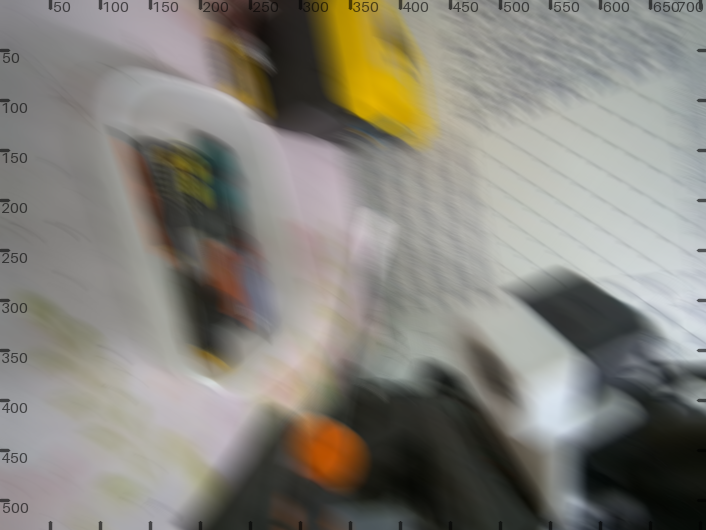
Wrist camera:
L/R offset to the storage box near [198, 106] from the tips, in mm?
150 millimeters to the left
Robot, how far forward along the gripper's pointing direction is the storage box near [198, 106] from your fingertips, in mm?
247 millimeters
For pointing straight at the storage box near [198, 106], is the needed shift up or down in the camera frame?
up
